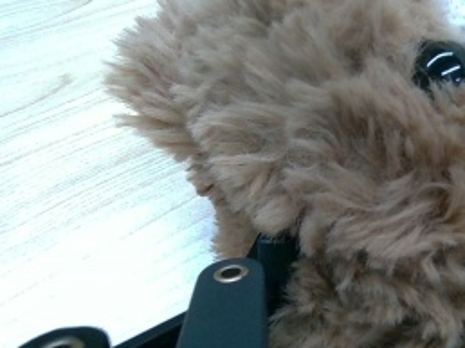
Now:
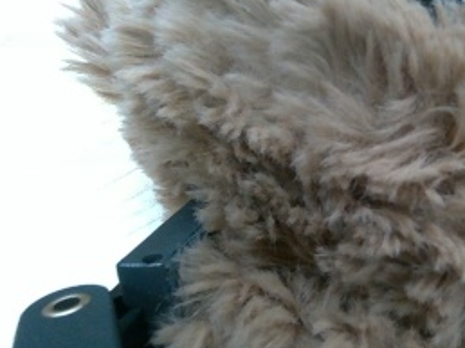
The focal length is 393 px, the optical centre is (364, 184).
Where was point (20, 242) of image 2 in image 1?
[73, 265]
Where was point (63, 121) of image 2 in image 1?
[110, 152]
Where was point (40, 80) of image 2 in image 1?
[91, 112]
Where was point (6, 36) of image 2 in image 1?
[64, 71]
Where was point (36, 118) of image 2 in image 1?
[88, 149]
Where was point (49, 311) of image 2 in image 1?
on the gripper
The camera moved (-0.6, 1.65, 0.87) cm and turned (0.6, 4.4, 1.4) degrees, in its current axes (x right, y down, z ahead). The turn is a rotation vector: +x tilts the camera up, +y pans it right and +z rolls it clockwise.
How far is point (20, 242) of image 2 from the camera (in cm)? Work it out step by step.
Match in image 1: (73, 265)
Lens distortion: small
Without the rotation = (73, 265) rotated by (-0.6, -4.4, -1.4) degrees = (25, 283)
Shift in y = 283 - 242 = 41 px
Pixels from centre = 283 - 184 = 99 px
Depth = (focal length × move down - pixels from centre × move ahead) / shift = (393 × 1.65 - 99 × 0.87) / 41 = (648.45 - 86.13) / 41 = 562.32 / 41 = 13.7 cm
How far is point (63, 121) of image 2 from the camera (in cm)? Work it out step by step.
Match in image 1: (110, 152)
Lens distortion: small
Without the rotation = (110, 152) rotated by (-0.6, -4.4, -1.4) degrees = (64, 161)
Shift in y = 161 - 121 = 40 px
Pixels from centre = 161 - 184 = -23 px
Depth = (focal length × move down - pixels from centre × move ahead) / shift = (393 × 1.65 - (-23) × 0.87) / 40 = (648.45 - (-20.01)) / 40 = 668.46 / 40 = 16.7 cm
